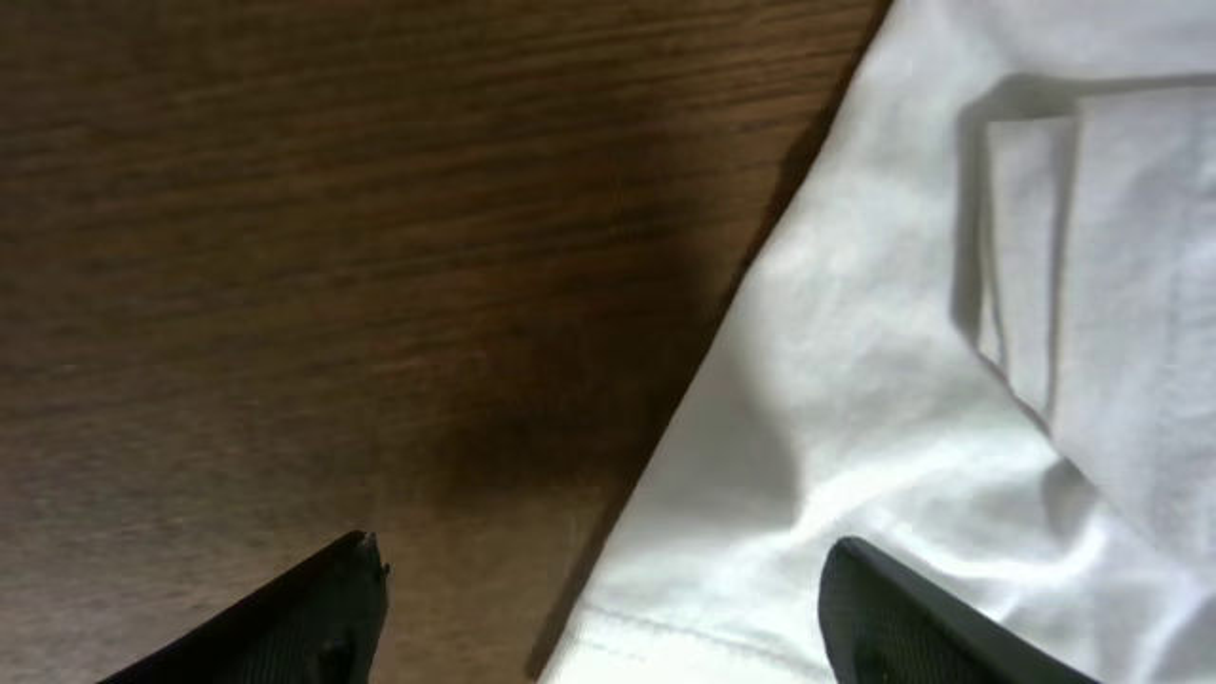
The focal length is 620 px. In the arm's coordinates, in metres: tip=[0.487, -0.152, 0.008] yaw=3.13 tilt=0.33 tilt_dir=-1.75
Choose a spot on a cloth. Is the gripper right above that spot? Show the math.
Cloth: at (855, 430)
Going straight down, the gripper lands at: (597, 528)
Offset right in the image ≈ 0.045 m
Offset up in the image ≈ 0.018 m
Image right, in the arm's axes = (cos(yaw), sin(yaw)) = (cos(3.13), sin(3.13)) = (-1.000, 0.012)
Image up, in the arm's axes = (-sin(yaw), cos(yaw)) = (-0.012, -1.000)
Move = offset right × image right + offset up × image up = 0.045 × (-1.000, 0.012) + 0.018 × (-0.012, -1.000) = (-0.045, -0.017) m
Target = tip + move = (0.487, -0.152) + (-0.045, -0.017) = (0.442, -0.169) m
Length of the move = √((-0.045)² + (-0.017)²) = 0.048 m
Lined up (within 0.02 m)? 0.048 ≥ 0.02, so no
